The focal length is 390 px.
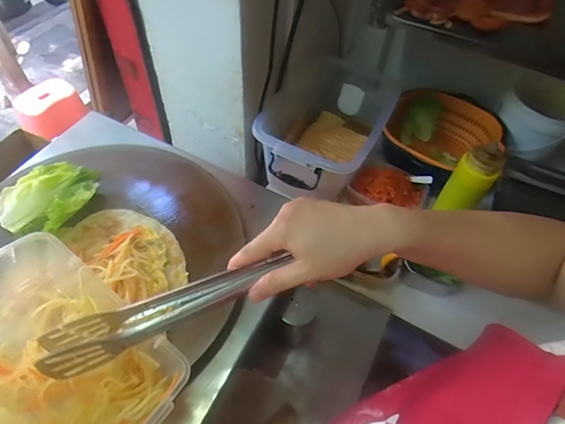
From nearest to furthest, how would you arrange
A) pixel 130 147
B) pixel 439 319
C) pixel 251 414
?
pixel 251 414, pixel 130 147, pixel 439 319

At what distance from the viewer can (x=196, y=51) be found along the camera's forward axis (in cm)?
70.3

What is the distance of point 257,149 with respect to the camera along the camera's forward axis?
82.4cm

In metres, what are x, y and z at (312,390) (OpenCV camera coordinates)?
(0.045, 0.268, 0.586)

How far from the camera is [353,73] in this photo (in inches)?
34.94

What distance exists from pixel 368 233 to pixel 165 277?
28.7 cm

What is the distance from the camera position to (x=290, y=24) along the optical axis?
742 mm

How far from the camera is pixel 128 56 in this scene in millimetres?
858

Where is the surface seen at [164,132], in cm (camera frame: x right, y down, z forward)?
(-29.6, -20.0, 97.4)

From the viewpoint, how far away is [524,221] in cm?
34.5

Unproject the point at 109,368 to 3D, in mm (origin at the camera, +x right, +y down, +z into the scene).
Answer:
(-156, 141, 352)

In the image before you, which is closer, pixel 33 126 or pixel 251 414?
pixel 251 414

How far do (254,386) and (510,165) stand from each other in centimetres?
78.9

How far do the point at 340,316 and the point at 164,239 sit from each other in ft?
1.116

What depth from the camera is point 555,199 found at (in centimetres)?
92.6

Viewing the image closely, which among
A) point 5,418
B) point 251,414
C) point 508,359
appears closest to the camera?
point 508,359

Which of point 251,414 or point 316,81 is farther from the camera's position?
point 316,81

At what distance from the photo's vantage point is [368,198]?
31.91 inches

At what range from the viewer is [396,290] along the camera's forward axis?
71.0cm

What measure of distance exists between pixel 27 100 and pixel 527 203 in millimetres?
2469

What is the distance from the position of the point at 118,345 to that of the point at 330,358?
0.396 meters

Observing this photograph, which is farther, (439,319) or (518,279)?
(439,319)

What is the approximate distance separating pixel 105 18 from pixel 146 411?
775 millimetres
